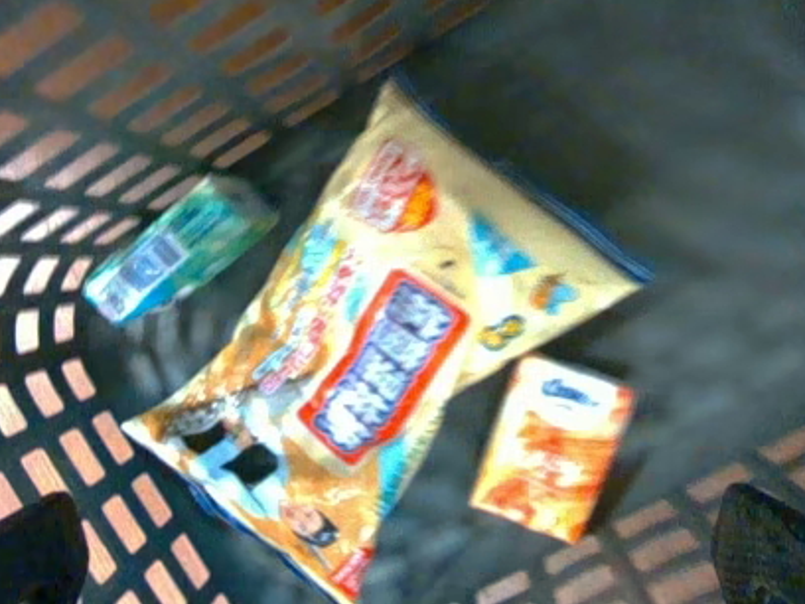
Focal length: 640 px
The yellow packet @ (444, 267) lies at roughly 23.8 cm from the camera.
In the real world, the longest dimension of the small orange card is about 7.3 cm.
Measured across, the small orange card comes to 5.1 cm.
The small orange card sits 27.8 cm from the camera.
